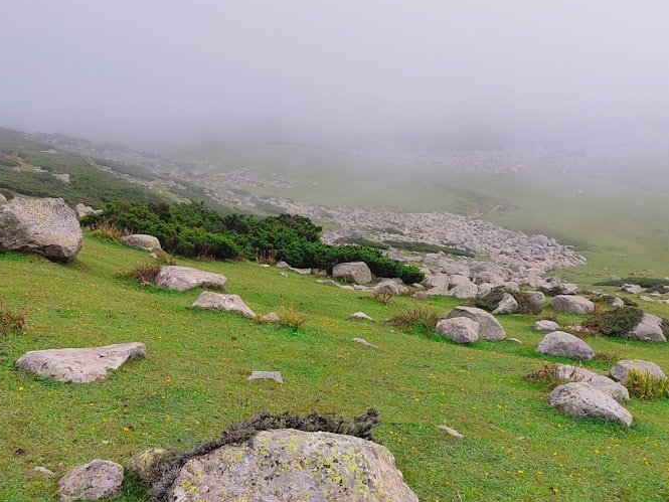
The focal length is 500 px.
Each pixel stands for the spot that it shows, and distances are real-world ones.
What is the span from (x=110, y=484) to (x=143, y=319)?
32.6ft

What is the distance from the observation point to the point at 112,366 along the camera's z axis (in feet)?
38.3

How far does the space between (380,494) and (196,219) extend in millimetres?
38822

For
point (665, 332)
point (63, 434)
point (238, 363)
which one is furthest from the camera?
point (665, 332)

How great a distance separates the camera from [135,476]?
25.0ft

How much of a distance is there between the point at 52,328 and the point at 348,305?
15718mm

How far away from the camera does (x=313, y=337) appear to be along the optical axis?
1864cm

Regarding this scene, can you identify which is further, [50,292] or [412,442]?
[50,292]

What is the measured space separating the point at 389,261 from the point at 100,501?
113 ft

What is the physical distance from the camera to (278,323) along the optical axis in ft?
62.9

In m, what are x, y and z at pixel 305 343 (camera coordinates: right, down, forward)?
(-1.08, 3.28, 17.62)

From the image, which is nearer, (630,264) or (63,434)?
(63,434)

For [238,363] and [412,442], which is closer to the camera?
[412,442]

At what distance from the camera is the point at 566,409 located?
1434 centimetres

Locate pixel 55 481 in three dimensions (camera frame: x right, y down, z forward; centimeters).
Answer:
(-436, 361, 733)

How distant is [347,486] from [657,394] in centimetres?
1482

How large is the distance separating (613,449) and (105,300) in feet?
53.4

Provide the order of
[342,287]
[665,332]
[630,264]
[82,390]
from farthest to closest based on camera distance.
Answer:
[630,264] → [342,287] → [665,332] → [82,390]

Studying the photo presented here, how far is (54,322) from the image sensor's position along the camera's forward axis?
1433 cm

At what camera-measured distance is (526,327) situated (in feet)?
94.6

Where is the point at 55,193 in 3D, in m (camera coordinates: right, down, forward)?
(-34.48, -7.05, 59.15)

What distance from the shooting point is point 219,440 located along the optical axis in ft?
24.0

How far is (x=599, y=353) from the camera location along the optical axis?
22359 millimetres
